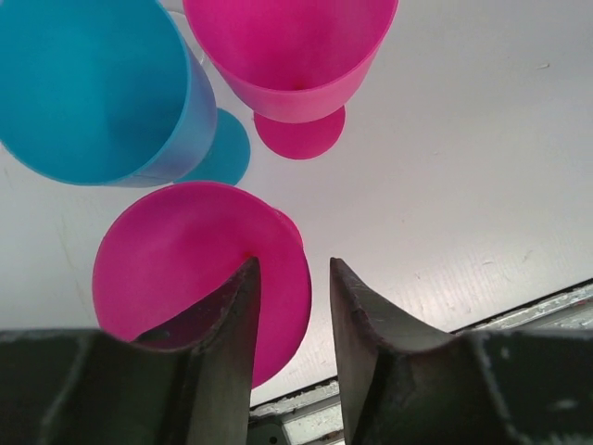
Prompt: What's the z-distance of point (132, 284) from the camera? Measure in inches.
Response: It's 5.7in away.

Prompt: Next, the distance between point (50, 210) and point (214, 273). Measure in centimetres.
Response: Close to 22.8cm.

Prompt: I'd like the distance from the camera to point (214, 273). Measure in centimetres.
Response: 15.8cm from the camera.

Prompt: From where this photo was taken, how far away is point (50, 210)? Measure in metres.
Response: Close to 0.302m.

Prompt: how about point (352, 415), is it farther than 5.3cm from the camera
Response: Yes.

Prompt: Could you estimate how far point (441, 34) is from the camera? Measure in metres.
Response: It's 0.296m away.

